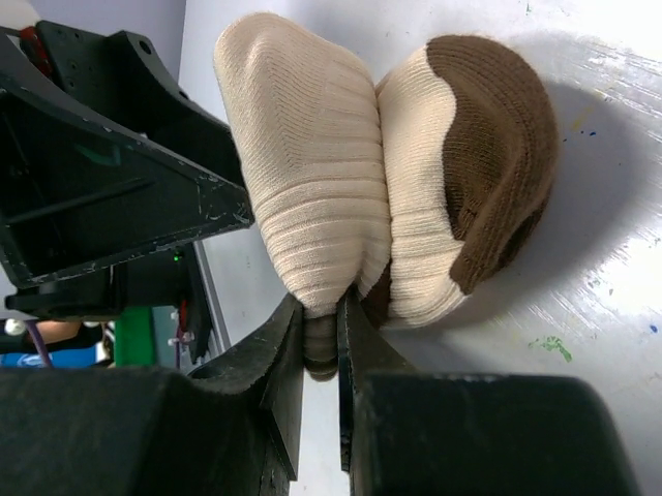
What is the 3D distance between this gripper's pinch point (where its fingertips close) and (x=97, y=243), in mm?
86

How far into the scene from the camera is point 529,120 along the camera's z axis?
7.9 cm

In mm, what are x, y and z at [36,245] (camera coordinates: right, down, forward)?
(-108, 0, 144)

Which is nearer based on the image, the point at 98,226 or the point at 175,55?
the point at 98,226

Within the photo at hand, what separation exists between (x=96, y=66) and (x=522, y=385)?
23.1 centimetres

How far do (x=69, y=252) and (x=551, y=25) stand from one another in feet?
0.556

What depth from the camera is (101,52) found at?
0.656 ft

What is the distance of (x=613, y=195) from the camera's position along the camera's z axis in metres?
0.080

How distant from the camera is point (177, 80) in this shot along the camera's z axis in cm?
54.1

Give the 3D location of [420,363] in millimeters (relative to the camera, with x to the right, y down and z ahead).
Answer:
(26, 38, 131)

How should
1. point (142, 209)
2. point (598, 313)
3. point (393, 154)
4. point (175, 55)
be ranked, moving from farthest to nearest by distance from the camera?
point (175, 55) > point (142, 209) > point (393, 154) > point (598, 313)

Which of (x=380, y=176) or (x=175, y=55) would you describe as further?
(x=175, y=55)

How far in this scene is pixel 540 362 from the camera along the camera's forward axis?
9.5 cm

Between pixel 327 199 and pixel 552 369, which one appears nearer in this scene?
pixel 552 369

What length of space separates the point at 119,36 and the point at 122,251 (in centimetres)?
12.4

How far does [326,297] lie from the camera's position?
0.124m

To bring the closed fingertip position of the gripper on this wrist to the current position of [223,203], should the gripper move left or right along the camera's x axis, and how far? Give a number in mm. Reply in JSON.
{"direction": "left", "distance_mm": 34}

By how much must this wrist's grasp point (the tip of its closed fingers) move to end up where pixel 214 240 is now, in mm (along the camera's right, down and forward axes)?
(-107, -24, 218)

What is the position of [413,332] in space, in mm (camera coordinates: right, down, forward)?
(24, 28, 134)

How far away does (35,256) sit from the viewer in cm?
14.3

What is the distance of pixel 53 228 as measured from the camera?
14.9 centimetres

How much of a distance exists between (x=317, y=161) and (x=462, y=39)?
2.01 inches

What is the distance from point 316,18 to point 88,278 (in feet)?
1.060

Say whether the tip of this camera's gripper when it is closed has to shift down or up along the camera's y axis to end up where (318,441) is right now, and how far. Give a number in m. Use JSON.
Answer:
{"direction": "down", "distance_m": 0.075}

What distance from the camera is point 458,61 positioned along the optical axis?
0.091m

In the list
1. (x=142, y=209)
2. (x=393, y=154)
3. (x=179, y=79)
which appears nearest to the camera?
(x=393, y=154)

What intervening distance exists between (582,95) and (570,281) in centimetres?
4.0
